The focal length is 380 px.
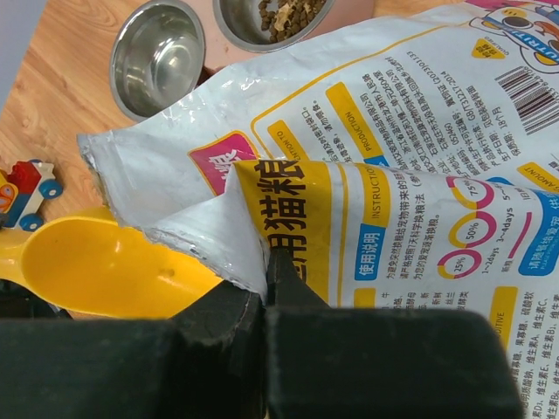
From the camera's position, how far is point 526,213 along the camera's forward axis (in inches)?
6.16

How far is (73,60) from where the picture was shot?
53.7 centimetres

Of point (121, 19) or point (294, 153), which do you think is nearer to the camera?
point (294, 153)

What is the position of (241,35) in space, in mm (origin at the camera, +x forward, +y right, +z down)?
(373, -38, -174)

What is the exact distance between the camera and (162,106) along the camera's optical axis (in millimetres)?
444

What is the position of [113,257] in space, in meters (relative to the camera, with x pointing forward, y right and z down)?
(0.217, -0.096, 0.027)

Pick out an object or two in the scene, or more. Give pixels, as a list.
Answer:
- bag (443,175)

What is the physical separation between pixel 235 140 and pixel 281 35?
0.244 meters

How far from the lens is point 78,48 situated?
0.534 meters

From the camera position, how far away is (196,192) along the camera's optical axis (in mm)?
149

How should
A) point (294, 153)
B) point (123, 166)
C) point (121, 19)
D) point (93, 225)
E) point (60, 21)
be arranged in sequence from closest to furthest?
point (123, 166) < point (294, 153) < point (93, 225) < point (121, 19) < point (60, 21)

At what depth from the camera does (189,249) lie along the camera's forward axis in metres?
0.104

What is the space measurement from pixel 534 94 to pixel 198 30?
0.307 m

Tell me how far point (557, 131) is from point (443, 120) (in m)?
0.068

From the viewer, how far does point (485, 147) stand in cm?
19.0

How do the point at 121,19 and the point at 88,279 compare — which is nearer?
the point at 88,279

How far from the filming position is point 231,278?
0.101 m
